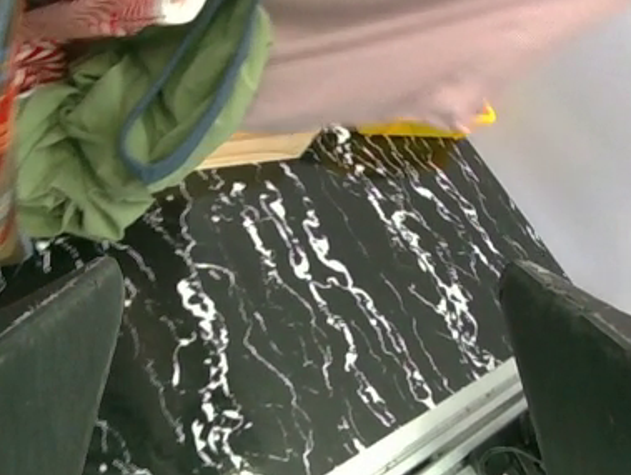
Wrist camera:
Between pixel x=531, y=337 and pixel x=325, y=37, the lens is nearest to pixel x=531, y=337.
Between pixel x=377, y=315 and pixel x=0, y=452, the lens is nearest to pixel x=0, y=452.
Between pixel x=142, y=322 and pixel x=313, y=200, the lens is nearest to pixel x=142, y=322.
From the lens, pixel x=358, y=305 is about 68.3cm away.
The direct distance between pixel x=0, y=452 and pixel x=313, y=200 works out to 64.9cm.
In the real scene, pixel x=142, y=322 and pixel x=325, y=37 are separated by 27.4cm, point to point.
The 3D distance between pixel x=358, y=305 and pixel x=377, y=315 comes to 2.3cm.
